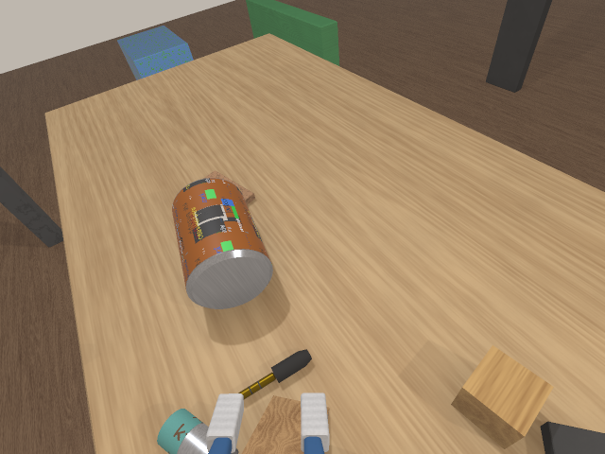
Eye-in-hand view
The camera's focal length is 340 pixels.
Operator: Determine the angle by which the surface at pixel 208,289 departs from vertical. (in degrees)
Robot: 0
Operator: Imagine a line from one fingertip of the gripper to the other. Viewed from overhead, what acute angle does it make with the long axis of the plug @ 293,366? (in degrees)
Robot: 29
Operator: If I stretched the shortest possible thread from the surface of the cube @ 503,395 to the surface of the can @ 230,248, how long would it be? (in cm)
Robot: 16.4
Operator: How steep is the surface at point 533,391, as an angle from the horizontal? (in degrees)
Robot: 0
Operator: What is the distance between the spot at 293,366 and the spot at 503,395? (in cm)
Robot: 13.9
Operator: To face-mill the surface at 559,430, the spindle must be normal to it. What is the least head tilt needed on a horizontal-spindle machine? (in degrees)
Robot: 90
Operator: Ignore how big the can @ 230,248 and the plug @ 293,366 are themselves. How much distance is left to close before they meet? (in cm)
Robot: 6.4
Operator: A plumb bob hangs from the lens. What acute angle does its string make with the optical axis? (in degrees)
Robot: 43
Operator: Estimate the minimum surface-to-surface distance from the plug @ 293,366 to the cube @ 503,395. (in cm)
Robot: 10.3
